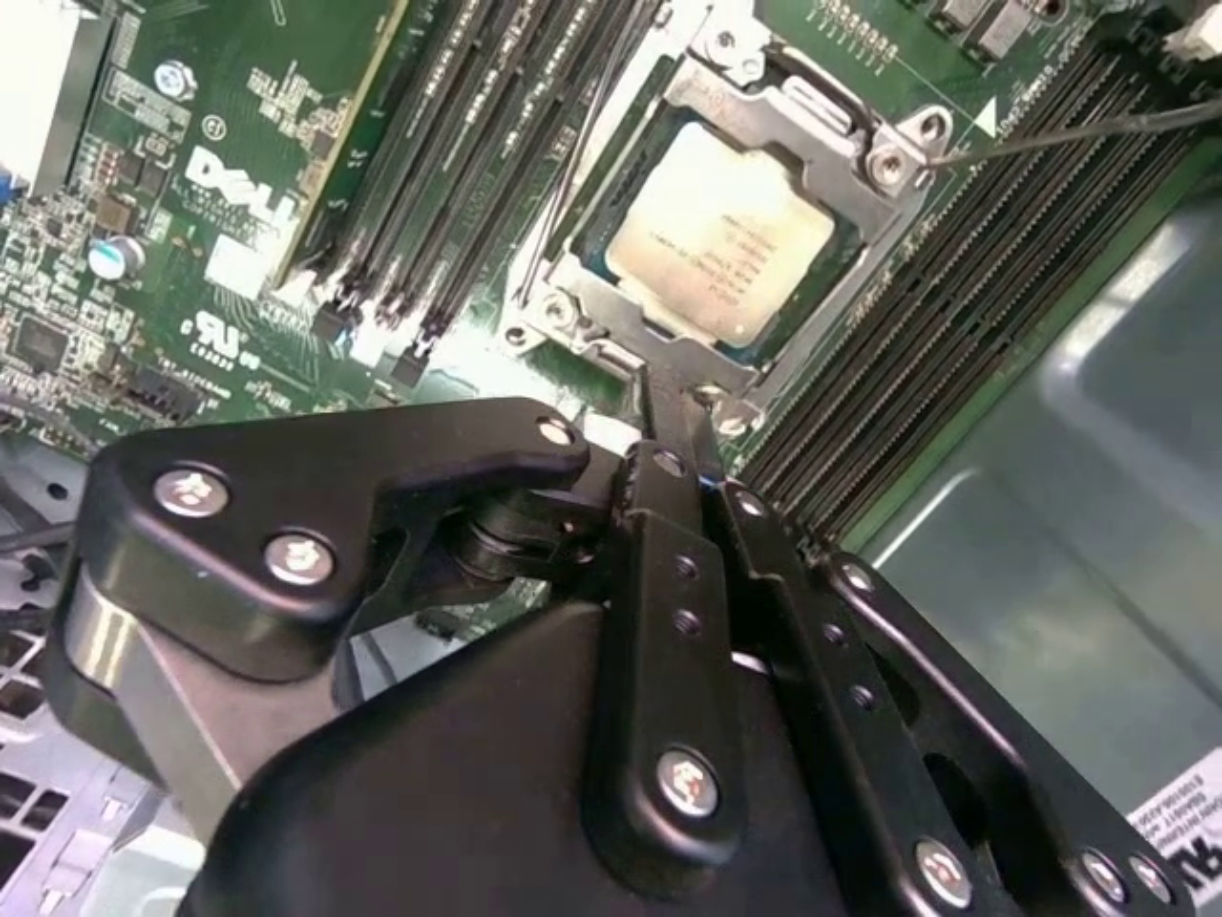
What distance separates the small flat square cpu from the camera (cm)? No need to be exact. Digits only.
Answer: 18
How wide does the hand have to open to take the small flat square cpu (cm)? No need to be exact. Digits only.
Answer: 4
